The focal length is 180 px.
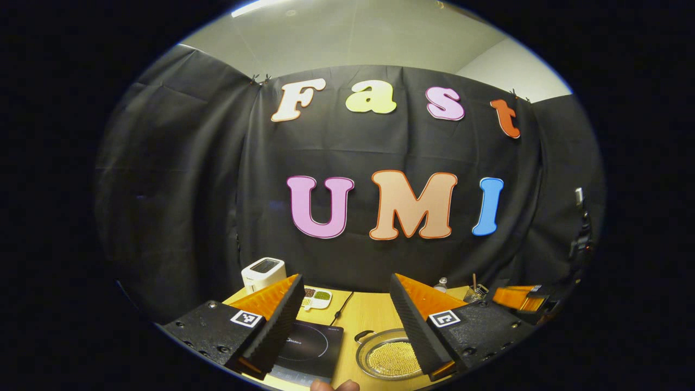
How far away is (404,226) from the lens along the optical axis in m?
0.631

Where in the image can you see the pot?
(388, 358)

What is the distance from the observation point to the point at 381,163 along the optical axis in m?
0.630

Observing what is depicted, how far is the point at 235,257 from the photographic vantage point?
28.80 inches

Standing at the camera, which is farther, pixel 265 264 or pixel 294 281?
pixel 265 264

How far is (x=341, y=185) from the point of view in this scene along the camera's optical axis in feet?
2.158

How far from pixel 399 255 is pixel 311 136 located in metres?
0.682

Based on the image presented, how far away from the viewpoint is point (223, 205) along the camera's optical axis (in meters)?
0.689

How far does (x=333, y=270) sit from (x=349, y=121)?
2.405 ft

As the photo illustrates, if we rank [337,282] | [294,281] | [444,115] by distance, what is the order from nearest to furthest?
1. [294,281]
2. [444,115]
3. [337,282]

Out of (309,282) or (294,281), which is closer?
(294,281)

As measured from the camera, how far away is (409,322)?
0.080 metres

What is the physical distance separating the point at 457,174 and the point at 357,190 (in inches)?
16.11

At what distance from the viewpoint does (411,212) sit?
24.34 inches

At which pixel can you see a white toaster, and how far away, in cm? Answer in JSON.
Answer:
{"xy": [263, 273], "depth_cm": 56.5}

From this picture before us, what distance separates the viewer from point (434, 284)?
0.656 meters

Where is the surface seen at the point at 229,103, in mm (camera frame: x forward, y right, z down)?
(619, -620, -565)

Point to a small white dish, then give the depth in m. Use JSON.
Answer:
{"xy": [317, 297], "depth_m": 0.620}

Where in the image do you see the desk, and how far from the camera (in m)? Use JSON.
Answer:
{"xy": [370, 315], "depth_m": 0.519}

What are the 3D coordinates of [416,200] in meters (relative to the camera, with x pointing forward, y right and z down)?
(0.610, 0.253, 0.009)

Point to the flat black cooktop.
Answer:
[309,350]

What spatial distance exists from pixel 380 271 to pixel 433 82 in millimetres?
1044
